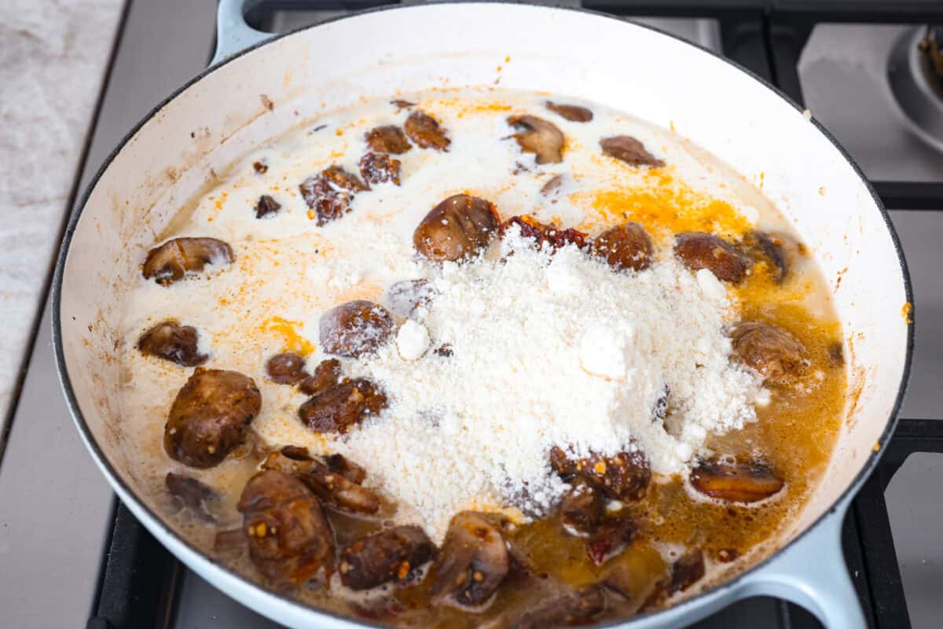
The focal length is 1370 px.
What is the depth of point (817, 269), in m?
0.523
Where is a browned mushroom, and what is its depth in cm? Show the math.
Pixel: (324, 481)
Endpoints: (272, 453), (378, 509)
Apparent size = √((378 − 272)² + (509 − 453)²) = 120 px
True size ≈ 3.8 cm
Distance from the camera = focal length × true size ÷ apparent size = 1370 × 3.8 ÷ 120 = 43.4 cm
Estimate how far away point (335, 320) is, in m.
0.477
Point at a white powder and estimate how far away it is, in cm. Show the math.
Pixel: (548, 378)
Endpoints: (347, 438), (732, 316)
Apparent size = √((732 − 347)² + (438 − 316)²) = 404 px
True size ≈ 13.3 cm
Distance from the camera = focal length × true size ÷ apparent size = 1370 × 13.3 ÷ 404 = 45.1 cm
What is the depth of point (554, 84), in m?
0.584
